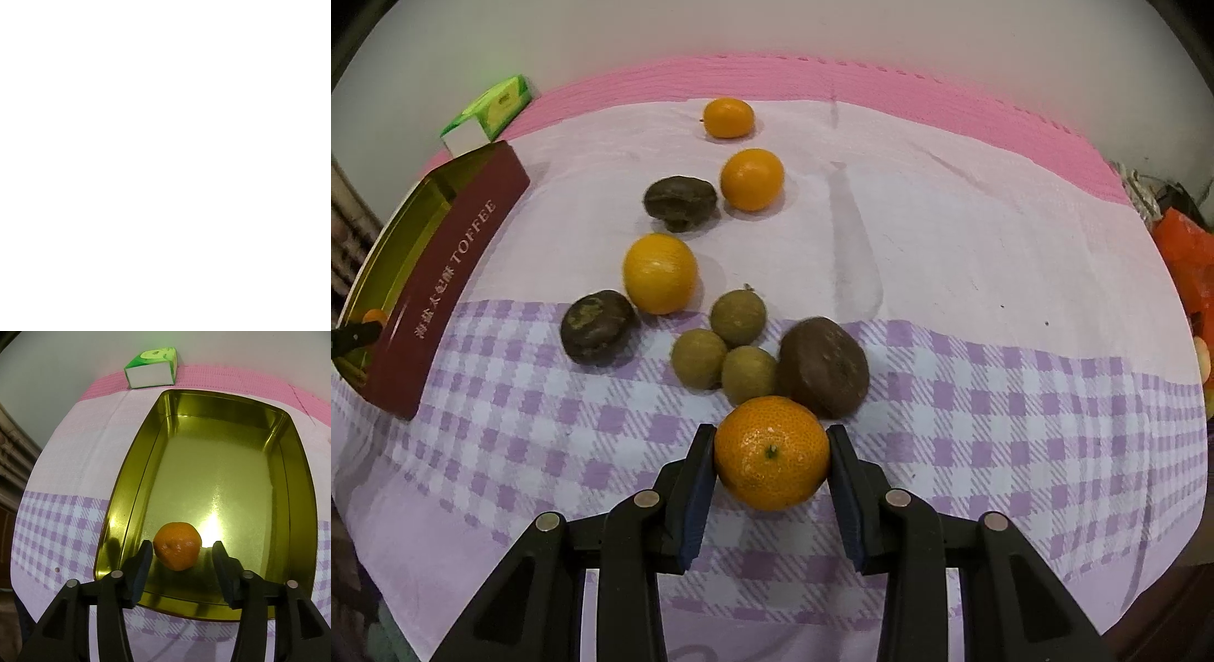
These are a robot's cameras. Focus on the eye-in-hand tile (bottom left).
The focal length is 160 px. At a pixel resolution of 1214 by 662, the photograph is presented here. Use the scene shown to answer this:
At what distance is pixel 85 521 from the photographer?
0.169 m

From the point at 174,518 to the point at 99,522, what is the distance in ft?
0.279

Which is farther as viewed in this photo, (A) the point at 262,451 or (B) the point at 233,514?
(A) the point at 262,451

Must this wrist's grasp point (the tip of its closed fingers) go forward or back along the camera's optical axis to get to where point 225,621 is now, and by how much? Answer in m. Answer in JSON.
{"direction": "back", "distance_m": 0.056}

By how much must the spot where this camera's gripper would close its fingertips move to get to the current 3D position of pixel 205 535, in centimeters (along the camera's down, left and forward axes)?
(-0.3, -2.5, 1.7)

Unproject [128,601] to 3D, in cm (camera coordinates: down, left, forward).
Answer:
(4.9, 1.8, 6.0)

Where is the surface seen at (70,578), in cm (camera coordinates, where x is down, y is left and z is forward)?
(9.6, 11.8, 14.6)

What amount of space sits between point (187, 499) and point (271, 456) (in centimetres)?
13.0

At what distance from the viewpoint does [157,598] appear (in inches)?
4.31

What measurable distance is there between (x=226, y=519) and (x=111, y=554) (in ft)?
0.373

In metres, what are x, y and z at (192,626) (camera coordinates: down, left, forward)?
(0.126, -0.023, 0.112)

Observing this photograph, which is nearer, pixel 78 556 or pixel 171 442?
pixel 78 556

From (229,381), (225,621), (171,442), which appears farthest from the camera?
(229,381)

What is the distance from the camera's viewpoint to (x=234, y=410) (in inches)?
7.07

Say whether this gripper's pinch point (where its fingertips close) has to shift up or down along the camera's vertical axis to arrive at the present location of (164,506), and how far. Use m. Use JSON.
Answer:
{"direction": "up", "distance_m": 0.030}

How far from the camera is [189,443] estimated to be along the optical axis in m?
0.190

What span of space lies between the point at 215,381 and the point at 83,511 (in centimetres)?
34.5

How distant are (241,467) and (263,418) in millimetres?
94

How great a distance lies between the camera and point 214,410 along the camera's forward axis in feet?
0.622

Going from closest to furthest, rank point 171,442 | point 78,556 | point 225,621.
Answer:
1. point 225,621
2. point 78,556
3. point 171,442

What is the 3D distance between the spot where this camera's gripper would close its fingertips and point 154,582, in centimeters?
4.7

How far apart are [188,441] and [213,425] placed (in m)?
0.049

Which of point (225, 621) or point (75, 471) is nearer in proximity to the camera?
point (225, 621)

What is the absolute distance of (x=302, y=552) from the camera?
95 millimetres

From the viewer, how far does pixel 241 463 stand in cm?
17.0

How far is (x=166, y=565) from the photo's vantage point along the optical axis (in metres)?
0.115

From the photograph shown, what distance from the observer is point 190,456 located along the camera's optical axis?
0.182 m
